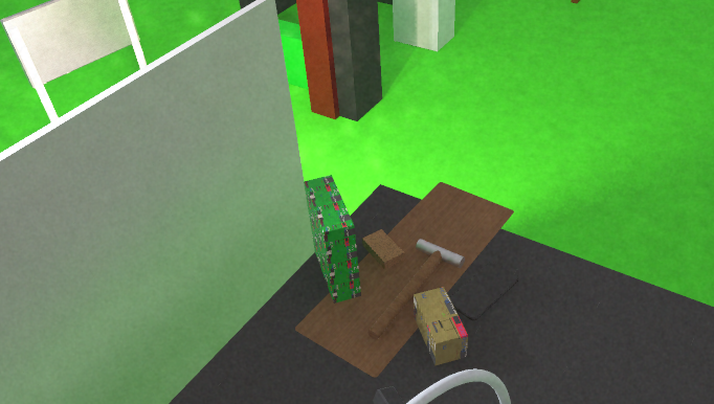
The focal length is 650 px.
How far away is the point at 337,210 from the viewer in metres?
1.271

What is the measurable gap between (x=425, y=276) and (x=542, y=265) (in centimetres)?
26.1

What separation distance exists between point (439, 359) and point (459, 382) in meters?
0.425

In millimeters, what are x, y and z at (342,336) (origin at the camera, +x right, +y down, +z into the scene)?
(-28, 271, 1296)

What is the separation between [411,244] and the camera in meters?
1.480

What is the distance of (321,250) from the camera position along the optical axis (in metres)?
1.334

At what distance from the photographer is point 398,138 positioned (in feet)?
9.409

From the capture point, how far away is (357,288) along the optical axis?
4.442 ft

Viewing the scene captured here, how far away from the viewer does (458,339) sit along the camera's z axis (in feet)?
3.913

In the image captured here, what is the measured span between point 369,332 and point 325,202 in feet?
0.895

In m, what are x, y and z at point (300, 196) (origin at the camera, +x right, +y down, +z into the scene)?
(-0.161, -0.016, 1.867)

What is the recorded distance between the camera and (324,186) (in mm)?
1330

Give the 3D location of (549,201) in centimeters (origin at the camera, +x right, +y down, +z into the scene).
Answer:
(74.1, -0.2, 248.7)

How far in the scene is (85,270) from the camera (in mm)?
1291

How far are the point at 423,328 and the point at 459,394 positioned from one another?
14.3 centimetres

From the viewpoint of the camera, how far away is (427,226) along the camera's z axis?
1.521m

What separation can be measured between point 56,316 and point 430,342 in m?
0.733
